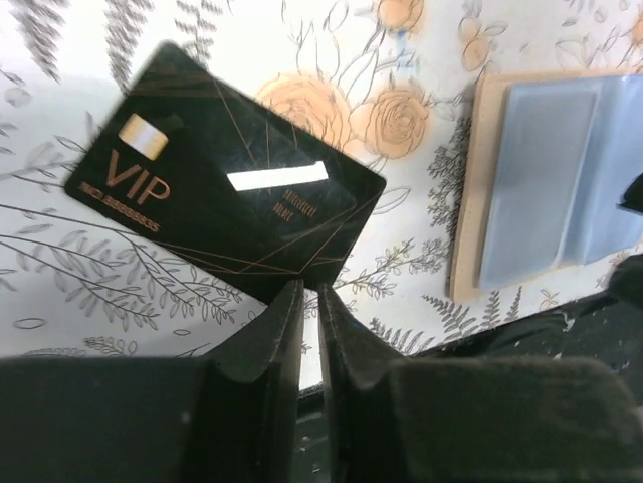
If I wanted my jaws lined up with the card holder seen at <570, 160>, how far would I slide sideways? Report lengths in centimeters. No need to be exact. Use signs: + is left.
-12
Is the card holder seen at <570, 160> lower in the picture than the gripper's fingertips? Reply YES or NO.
NO
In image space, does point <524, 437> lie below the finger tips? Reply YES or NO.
YES
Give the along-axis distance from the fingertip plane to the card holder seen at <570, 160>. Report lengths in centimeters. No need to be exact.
7
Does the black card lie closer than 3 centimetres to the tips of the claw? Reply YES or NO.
NO
